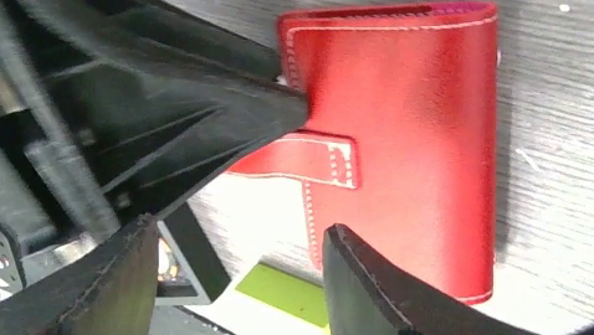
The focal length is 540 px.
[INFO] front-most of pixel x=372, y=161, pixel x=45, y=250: pixel x=45, y=250
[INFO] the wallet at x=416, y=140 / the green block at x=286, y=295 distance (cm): 12.0
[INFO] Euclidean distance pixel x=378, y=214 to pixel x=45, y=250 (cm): 11.3
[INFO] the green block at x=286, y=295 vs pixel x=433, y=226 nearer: pixel x=433, y=226
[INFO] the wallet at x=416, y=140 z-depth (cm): 17.7
